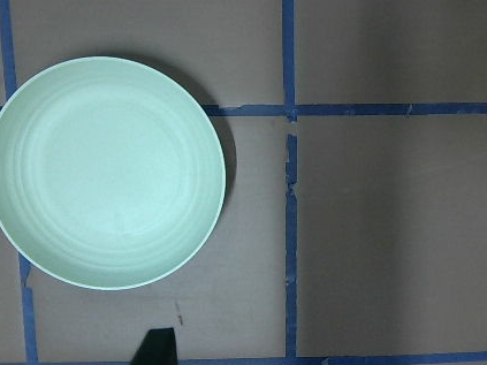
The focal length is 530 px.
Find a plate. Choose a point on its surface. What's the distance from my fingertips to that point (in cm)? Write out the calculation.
Where the fingertips would meet: at (335, 340), depth ~ 16.0 cm
Plate: at (105, 164), depth ~ 46.9 cm
Ahead = object depth - fingertip depth = 46.9 - 16.0 = 30.9 cm
Right of the fingertips ~ -17.8 cm
Down from the fingertips ~ -4.5 cm
Total distance = sqrt(ahead**2 + right**2 + down**2) = sqrt(30.9**2 + (-17.8)**2 + (-4.5)**2) = 35.9 cm
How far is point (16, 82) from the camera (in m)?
0.460
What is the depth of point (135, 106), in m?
0.461
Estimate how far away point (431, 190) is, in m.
0.488
